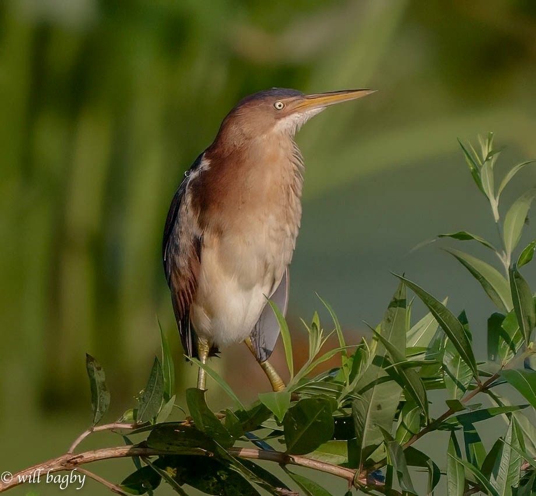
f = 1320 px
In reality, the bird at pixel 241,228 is 9 centimeters wide.
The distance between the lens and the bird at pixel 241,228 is 89 centimeters.
